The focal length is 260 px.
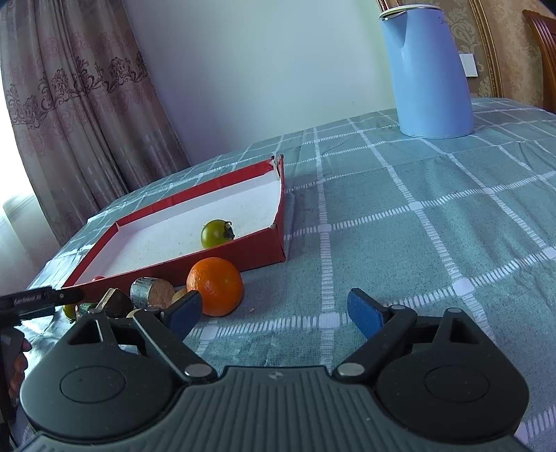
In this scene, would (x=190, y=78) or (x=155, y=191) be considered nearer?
(x=155, y=191)

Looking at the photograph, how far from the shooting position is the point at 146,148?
48.53 inches

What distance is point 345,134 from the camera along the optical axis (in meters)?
0.484

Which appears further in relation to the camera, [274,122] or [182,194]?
[274,122]

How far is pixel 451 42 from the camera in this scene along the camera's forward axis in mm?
255

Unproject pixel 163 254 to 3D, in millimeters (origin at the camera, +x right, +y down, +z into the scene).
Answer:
(-141, 29, 309)

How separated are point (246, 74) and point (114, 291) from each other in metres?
1.129

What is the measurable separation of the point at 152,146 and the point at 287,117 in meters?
0.744

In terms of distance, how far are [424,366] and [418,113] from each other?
421 millimetres

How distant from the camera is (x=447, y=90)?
0.295m

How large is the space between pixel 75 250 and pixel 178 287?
18.63 inches

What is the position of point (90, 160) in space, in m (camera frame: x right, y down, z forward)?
(-0.789, -0.306, 0.880)

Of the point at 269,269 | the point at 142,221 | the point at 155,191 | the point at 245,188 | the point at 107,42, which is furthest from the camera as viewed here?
the point at 107,42

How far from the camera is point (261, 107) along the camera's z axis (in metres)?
1.114

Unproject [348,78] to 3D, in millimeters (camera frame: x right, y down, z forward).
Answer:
(296, -622, 896)

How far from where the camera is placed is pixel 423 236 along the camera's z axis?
18.3cm

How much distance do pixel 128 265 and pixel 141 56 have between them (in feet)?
4.658

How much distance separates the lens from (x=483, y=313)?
108 millimetres

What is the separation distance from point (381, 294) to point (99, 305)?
9.65 inches

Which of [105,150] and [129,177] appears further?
[129,177]

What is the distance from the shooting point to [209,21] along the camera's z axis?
0.903m

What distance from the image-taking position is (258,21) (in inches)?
33.58

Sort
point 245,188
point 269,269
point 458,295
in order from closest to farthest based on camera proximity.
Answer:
point 458,295
point 269,269
point 245,188
